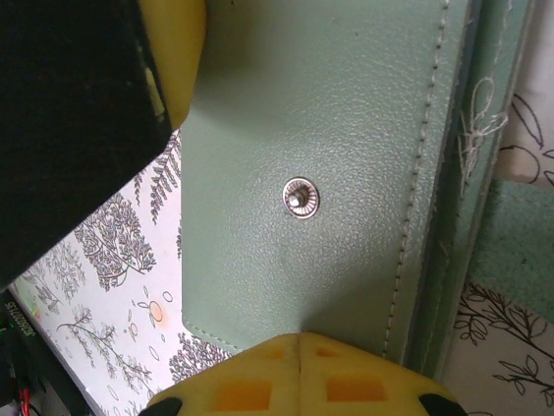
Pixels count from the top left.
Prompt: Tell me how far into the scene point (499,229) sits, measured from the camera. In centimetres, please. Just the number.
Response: 7.0

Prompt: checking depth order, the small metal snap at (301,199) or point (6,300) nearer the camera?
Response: small metal snap at (301,199)

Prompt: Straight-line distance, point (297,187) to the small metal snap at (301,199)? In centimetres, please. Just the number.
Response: 0.3

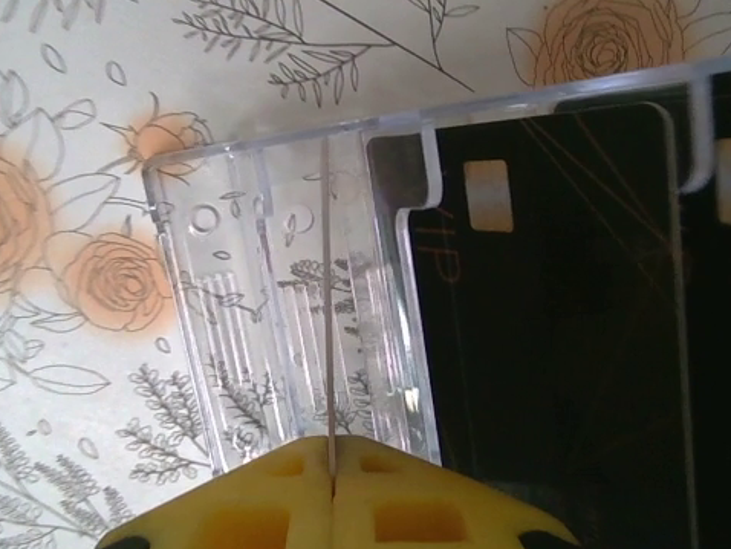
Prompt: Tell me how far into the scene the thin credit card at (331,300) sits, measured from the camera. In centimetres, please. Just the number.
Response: 16.4

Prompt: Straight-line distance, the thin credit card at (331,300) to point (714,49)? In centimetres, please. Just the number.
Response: 12.4

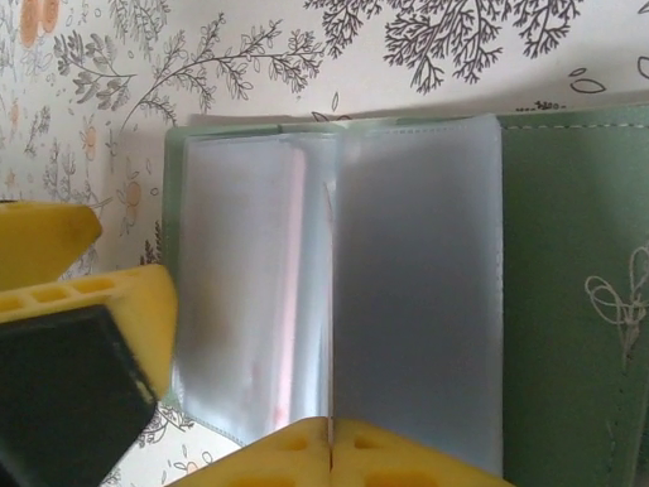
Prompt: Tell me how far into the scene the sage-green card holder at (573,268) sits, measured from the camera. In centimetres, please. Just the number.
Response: 9.3

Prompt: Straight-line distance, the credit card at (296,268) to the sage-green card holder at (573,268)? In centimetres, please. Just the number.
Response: 7.5

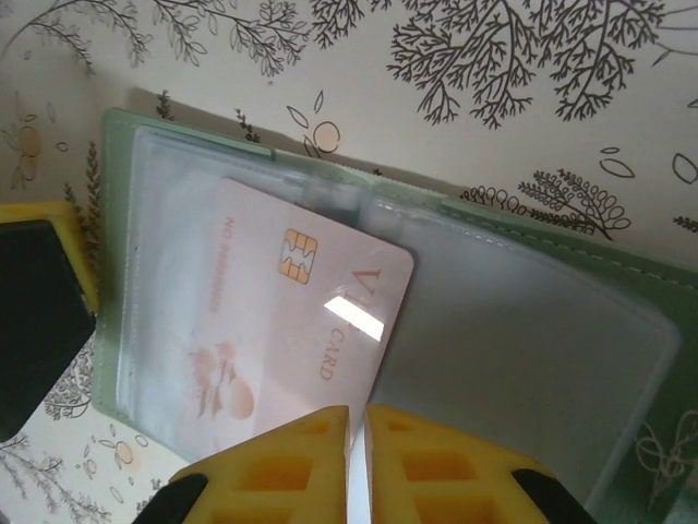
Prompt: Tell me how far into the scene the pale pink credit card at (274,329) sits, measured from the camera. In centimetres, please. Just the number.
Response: 11.3

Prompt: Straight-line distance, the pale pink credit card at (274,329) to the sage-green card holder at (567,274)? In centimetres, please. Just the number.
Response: 7.1

